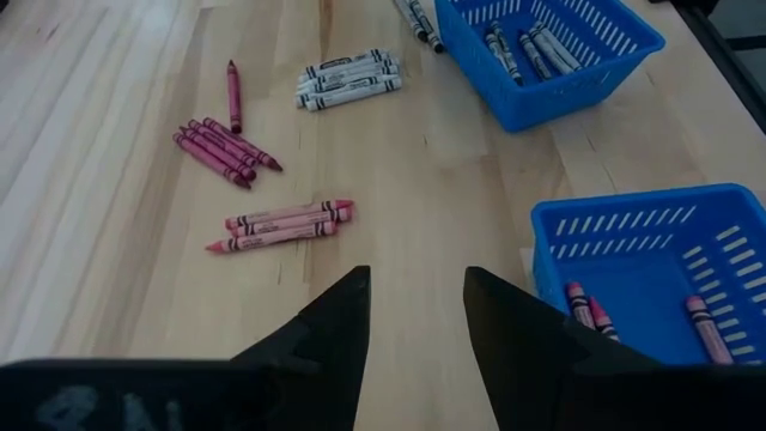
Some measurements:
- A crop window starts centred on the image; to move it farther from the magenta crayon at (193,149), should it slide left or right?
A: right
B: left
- A
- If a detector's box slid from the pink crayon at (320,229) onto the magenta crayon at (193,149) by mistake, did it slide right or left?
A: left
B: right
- A
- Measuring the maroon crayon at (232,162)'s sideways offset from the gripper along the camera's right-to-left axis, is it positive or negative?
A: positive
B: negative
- A
